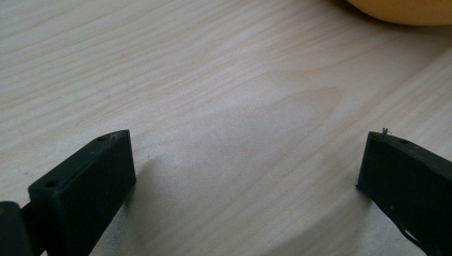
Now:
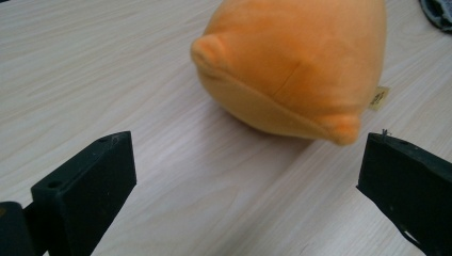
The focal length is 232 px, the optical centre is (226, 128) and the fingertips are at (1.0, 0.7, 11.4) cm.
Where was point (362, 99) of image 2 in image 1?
out of view
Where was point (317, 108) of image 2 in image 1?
out of view
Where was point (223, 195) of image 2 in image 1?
[322, 96]
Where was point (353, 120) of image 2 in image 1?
out of view
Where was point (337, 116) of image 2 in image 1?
out of view
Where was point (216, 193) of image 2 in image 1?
[312, 92]
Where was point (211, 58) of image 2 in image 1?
out of view
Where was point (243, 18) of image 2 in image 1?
out of view
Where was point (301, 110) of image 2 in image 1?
out of view
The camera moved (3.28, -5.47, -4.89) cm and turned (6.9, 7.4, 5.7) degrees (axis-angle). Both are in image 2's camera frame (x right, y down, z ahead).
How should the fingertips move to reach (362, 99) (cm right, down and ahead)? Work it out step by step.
Same point in image 1: out of view, so can't triangulate
Estimated depth ≈ 12.3 cm
Right of the camera = (x - centre x) * depth / focal length = (362 - 226) * 12.3 / 232 = 7.2 cm
Down from the camera = (y - centre y) * depth / focal length = (99 - 128) * 12.3 / 232 = -1.5 cm
Offset = (right, down, depth) - fingertips = (7.2, -1.5, 12.3) - (1.0, 0.7, 11.4) = (6.2, -2.2, 0.9) cm
Between the fingers? no
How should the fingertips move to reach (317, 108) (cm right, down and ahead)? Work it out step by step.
Same point in image 1: out of view, so can't triangulate
Estimated depth ≈ 11.9 cm
Right of the camera = (x - centre x) * depth / focal length = (317 - 226) * 11.9 / 232 = 4.7 cm
Down from the camera = (y - centre y) * depth / focal length = (108 - 128) * 11.9 / 232 = -1.0 cm
Offset = (right, down, depth) - fingertips = (4.7, -1.0, 11.9) - (1.0, 0.7, 11.4) = (3.7, -1.7, 0.5) cm
Between the fingers? maybe
